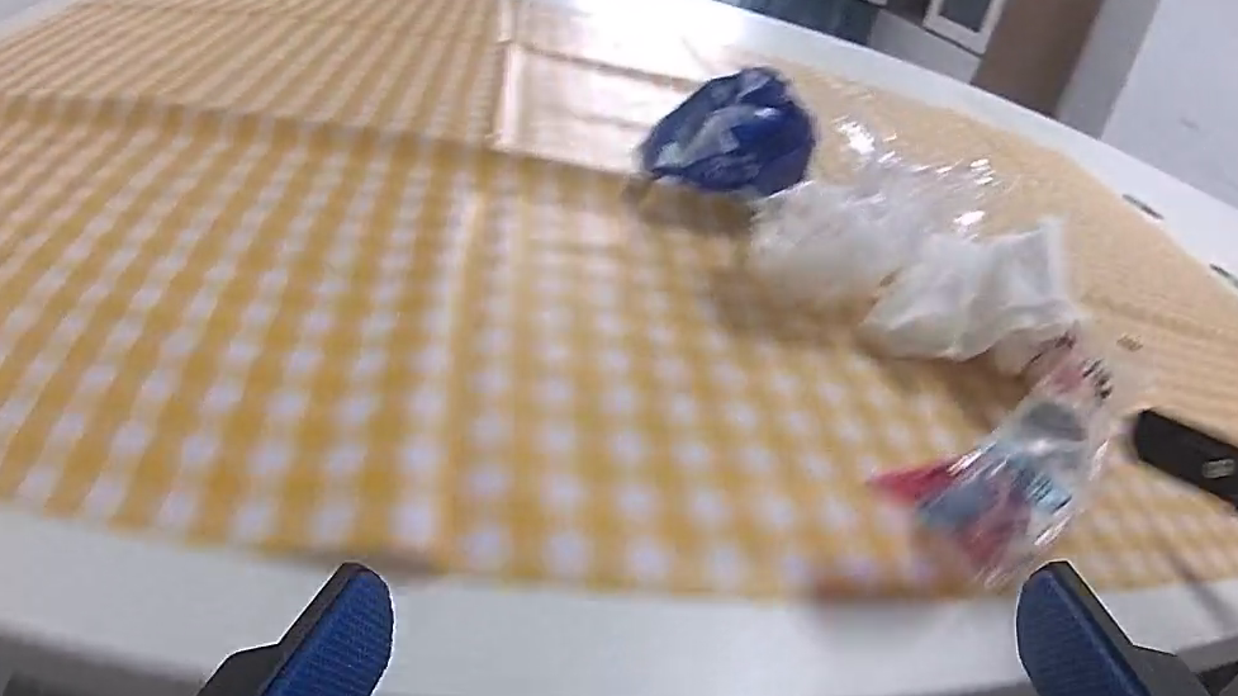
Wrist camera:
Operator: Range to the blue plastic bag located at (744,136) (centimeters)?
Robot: 38.7
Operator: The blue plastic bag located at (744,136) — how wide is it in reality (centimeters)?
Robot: 8.6
